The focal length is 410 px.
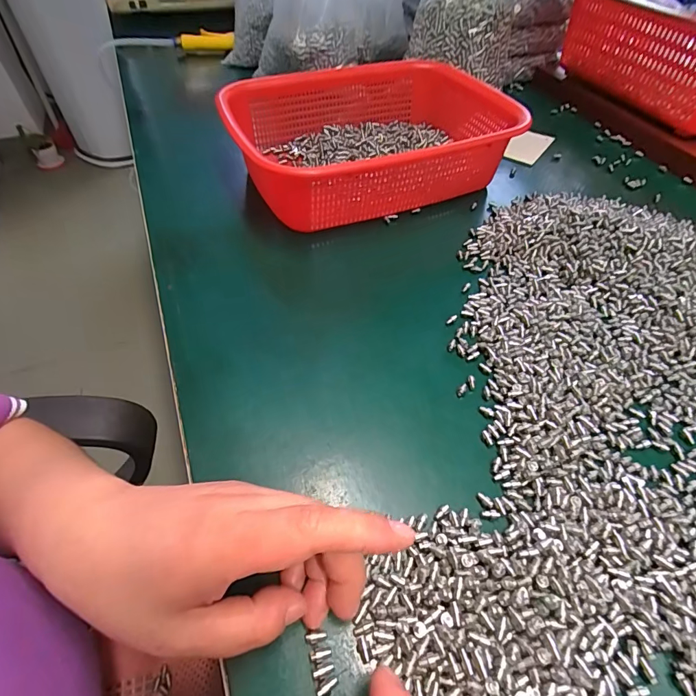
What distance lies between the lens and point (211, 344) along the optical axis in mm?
307

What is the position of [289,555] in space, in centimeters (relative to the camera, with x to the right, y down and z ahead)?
(-2.2, 7.9, 15.5)

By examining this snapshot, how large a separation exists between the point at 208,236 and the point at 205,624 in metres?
0.342

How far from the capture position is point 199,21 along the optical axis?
2.799 ft

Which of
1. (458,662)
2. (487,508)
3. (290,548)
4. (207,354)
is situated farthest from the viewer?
(207,354)

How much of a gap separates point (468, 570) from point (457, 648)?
0.108 ft

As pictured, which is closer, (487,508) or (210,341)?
(487,508)

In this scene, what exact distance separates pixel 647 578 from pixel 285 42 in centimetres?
67.7

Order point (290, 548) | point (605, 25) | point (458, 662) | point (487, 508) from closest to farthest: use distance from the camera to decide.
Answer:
point (290, 548)
point (458, 662)
point (487, 508)
point (605, 25)

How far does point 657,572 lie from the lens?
0.690ft

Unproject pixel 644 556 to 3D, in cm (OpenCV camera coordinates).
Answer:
(15.6, 10.9, 21.4)

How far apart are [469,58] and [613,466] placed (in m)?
0.521

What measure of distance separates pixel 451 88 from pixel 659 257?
0.274 metres

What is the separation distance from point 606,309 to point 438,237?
15.7cm

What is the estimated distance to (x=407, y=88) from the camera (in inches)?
19.72

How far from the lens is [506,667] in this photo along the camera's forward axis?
0.580ft

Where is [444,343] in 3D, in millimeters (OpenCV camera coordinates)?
(73, -3, 309)

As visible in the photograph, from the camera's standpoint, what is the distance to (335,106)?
48.8 centimetres

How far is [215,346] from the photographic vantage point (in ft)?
1.008

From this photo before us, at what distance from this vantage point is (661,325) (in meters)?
0.316

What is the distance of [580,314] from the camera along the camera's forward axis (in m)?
0.323

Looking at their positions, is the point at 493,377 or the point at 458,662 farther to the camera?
the point at 493,377
